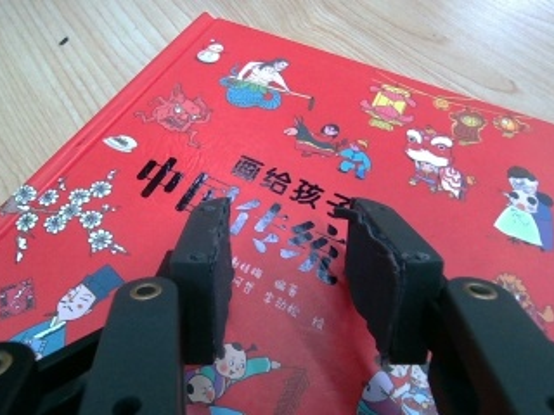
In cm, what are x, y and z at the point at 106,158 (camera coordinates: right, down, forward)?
(-6.1, -1.8, 13.1)

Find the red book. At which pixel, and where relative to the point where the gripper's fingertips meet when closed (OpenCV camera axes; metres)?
(412, 130), offset (0.047, -0.035, 0.030)

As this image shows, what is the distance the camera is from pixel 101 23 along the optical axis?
19.0 cm

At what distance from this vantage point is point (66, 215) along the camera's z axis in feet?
0.386

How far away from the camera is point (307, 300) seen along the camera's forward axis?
0.107 meters

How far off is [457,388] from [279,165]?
8.7cm

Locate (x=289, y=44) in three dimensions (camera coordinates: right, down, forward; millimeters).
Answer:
(6, -73, 168)

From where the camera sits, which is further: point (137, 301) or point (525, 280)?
point (525, 280)

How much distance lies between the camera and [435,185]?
5.10 inches

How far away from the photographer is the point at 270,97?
149mm

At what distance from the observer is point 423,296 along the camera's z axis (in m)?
0.070

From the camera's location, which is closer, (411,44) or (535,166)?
(535,166)

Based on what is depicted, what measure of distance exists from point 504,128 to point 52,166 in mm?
166

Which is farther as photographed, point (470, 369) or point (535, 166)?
point (535, 166)

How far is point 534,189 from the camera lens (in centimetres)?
13.0

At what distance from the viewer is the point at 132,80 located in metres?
0.153

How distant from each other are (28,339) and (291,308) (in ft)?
0.234

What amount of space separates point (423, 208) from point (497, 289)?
5.9 cm
